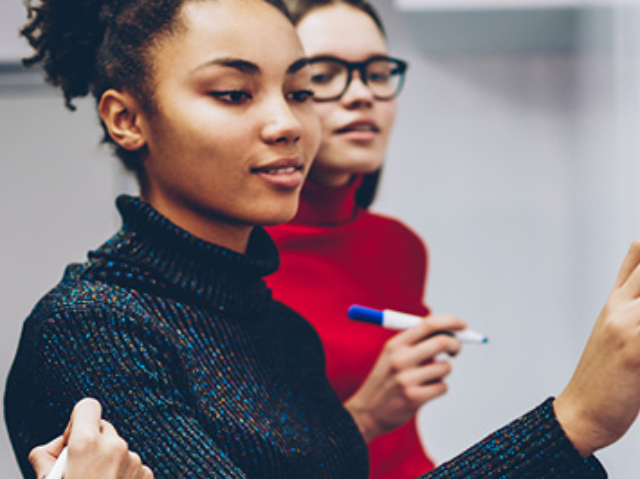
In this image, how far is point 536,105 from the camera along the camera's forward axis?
2654mm

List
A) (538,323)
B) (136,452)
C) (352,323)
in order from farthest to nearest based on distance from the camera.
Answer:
(538,323)
(352,323)
(136,452)

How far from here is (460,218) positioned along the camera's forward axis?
267 centimetres

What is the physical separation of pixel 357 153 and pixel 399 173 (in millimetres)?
1135

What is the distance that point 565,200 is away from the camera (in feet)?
8.57

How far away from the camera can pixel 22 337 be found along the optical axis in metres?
0.96

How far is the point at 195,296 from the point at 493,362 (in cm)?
175

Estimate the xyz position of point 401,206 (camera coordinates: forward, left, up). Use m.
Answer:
(2.70, -0.19, 0.08)

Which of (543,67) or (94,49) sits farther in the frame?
(543,67)

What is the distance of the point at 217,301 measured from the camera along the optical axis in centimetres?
100

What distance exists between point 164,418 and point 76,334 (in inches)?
3.9

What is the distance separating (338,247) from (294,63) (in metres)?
0.57

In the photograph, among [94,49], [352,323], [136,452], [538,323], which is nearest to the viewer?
[136,452]

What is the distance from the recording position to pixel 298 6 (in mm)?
1658

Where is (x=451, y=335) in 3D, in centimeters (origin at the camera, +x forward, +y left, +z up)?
(141, -16, -12)

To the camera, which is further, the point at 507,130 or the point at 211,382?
the point at 507,130

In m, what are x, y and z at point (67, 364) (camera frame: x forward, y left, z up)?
(0.90, 0.19, -0.09)

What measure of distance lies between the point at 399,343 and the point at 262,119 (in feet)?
1.60

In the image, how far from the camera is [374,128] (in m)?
1.59

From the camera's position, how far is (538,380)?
262 centimetres

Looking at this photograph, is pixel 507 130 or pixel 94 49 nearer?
pixel 94 49

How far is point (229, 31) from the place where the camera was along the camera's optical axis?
1006 millimetres

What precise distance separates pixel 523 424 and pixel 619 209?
0.97 m
